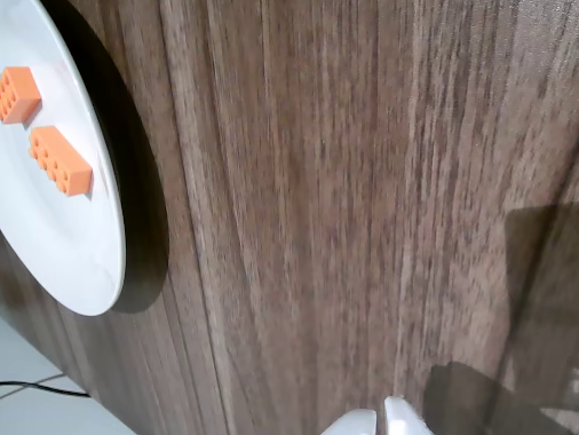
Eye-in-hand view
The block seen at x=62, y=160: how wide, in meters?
0.019 m, roughly.
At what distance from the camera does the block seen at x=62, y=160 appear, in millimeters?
205 mm.
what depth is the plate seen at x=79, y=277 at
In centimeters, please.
25.0 cm, roughly.
